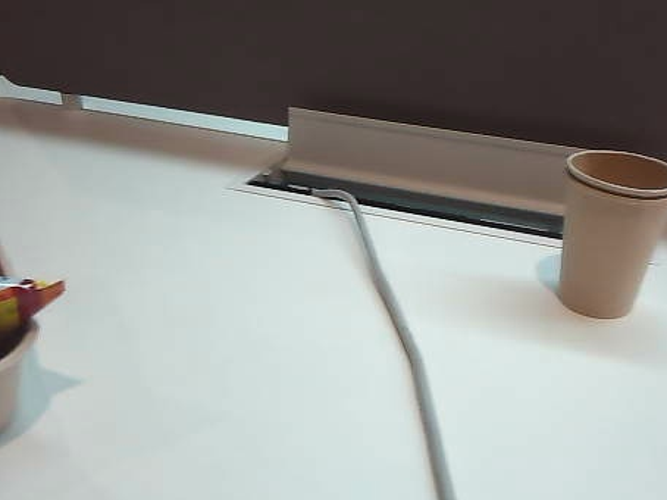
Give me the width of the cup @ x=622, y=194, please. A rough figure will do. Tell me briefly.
Edge to edge, the cup @ x=622, y=194 spans 2 inches.
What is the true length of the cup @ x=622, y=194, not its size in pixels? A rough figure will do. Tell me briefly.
Along its longest axis, the cup @ x=622, y=194 measures 4 inches.
